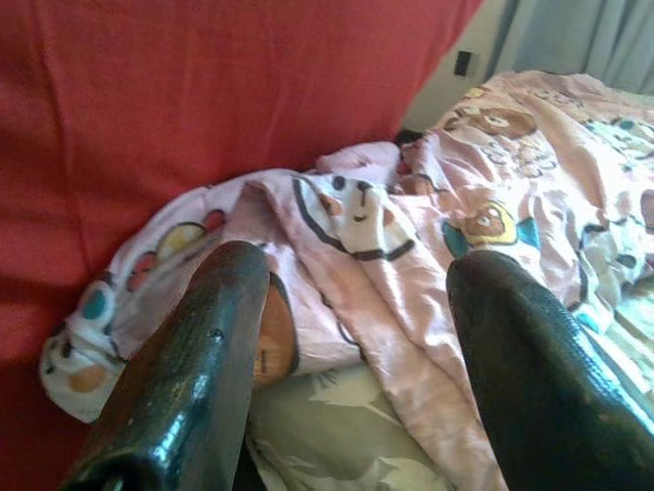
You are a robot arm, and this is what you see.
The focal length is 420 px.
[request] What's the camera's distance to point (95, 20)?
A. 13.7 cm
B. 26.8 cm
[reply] B. 26.8 cm
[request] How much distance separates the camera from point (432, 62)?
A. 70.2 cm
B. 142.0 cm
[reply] A. 70.2 cm
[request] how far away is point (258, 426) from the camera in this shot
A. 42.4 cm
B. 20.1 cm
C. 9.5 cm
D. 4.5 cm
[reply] A. 42.4 cm
